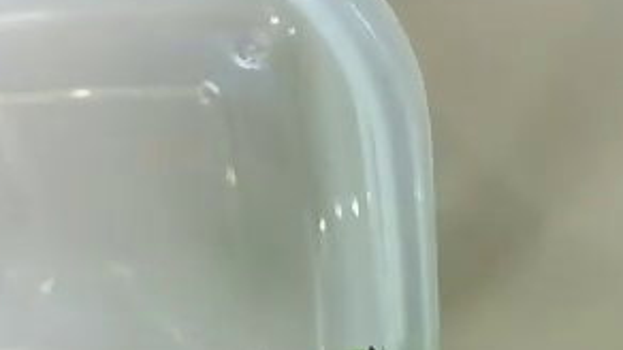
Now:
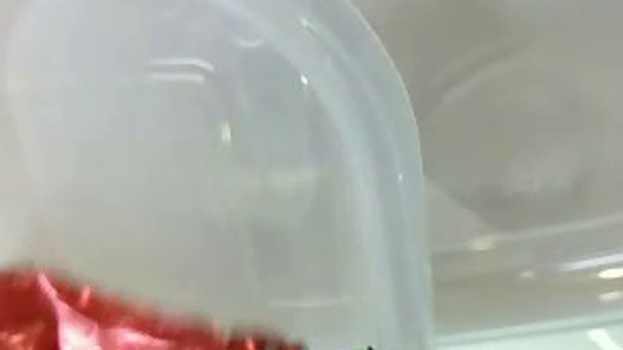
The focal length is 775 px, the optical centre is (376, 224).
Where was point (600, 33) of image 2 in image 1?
out of view
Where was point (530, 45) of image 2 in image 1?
out of view
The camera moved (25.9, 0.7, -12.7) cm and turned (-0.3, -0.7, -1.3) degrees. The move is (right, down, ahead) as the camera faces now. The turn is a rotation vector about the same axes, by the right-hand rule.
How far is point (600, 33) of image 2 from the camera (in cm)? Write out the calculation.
Same point in image 1: out of view, so can't triangulate
Depth: about 29.9 cm
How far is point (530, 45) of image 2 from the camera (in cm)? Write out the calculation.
Same point in image 1: out of view, so can't triangulate
Depth: about 30.3 cm
